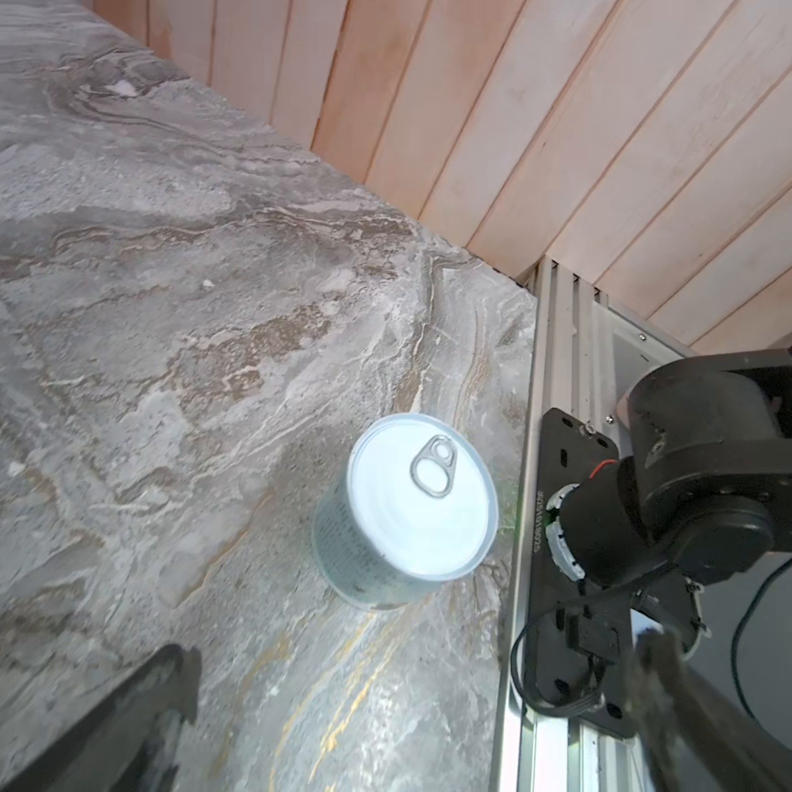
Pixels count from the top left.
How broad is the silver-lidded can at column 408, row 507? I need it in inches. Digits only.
2.8
